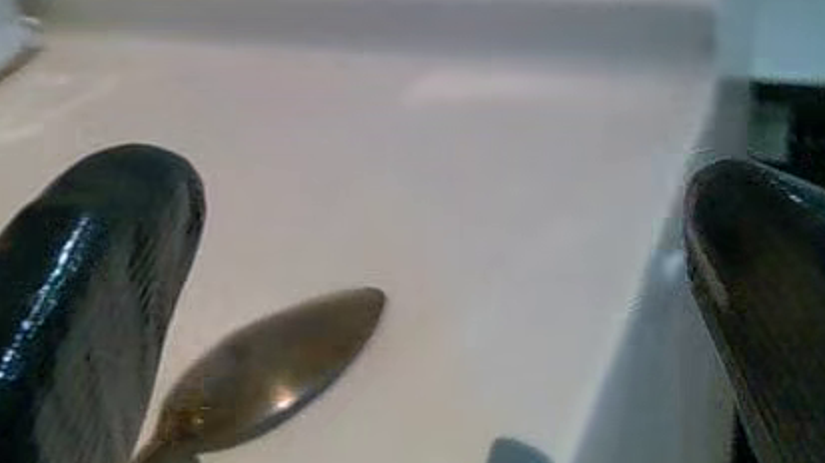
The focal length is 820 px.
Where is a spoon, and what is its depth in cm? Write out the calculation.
Position in the image: (272, 366)
Endpoints: (152, 437), (384, 305)
Apparent size = √((384 − 152)² + (437 − 305)²) = 267 px
Actual size ≈ 6.9 cm
Depth = focal length × actual size ÷ apparent size = 820 × 6.9 ÷ 267 = 21.2 cm
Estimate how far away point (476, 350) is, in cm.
21.0
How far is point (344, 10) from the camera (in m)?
0.35
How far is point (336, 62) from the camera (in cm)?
36.7
